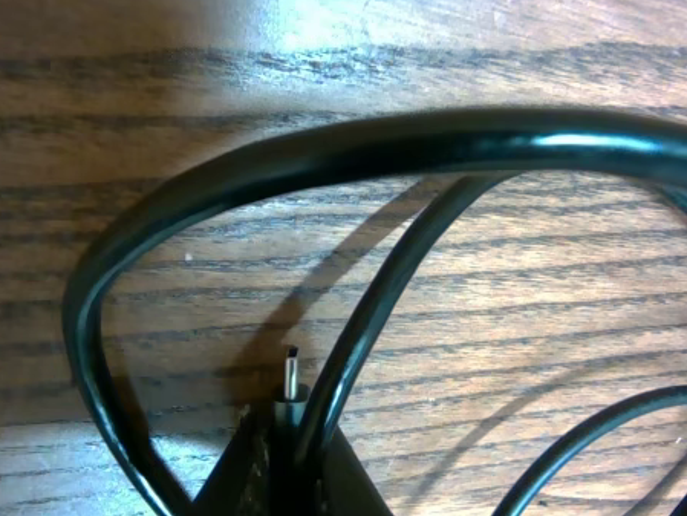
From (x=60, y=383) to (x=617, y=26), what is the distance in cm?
11.3

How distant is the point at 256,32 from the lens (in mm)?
71

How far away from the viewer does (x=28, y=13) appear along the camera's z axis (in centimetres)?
6.1

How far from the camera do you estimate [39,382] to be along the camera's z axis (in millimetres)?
77

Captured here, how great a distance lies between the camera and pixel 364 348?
0.284ft

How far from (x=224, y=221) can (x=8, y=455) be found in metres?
0.06

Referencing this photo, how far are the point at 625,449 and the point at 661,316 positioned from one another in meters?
0.04

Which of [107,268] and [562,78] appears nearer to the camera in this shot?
[107,268]

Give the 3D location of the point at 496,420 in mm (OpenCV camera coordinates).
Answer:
(34, 37, 116)

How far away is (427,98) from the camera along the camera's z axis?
8.4 centimetres

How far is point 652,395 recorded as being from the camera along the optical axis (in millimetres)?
125

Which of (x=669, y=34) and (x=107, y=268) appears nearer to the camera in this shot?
(x=107, y=268)

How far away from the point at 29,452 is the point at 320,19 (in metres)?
0.09

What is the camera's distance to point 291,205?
0.268ft

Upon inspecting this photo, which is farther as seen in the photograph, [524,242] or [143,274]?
[524,242]

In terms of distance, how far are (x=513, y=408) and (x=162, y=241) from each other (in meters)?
0.09

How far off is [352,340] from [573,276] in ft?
0.17

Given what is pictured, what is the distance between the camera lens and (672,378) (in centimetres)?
13.2

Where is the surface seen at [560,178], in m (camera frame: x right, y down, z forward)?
(0.041, -0.015, 0.098)

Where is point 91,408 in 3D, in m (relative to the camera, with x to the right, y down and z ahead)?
(-0.042, 0.025, 0.079)

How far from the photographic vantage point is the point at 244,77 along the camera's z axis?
7.3cm
